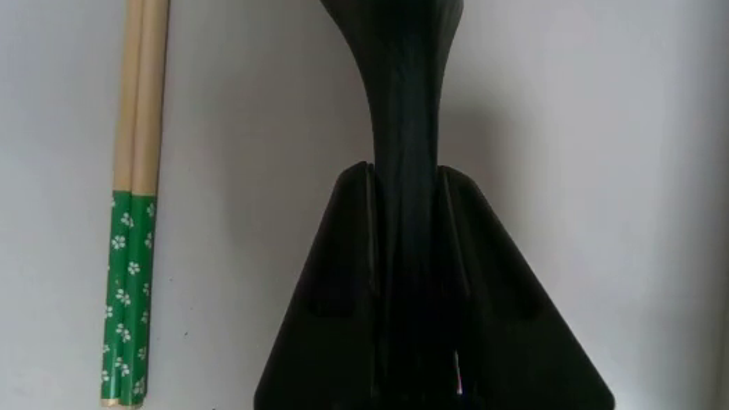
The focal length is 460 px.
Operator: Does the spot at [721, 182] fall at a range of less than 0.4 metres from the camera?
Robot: Yes
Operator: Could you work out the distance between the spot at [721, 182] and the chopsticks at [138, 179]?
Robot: I'd say 0.214 metres.
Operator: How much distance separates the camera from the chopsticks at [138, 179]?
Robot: It's about 0.158 metres away.
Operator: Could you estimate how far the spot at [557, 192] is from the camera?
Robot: Approximately 0.168 metres.
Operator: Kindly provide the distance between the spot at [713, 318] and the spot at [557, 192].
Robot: roughly 0.078 metres
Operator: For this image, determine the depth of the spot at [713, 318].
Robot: Roughly 0.170 metres.
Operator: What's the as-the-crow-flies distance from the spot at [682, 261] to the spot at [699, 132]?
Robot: Somewhere around 0.049 metres.
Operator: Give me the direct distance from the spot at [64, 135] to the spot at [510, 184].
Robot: It's about 0.163 metres.
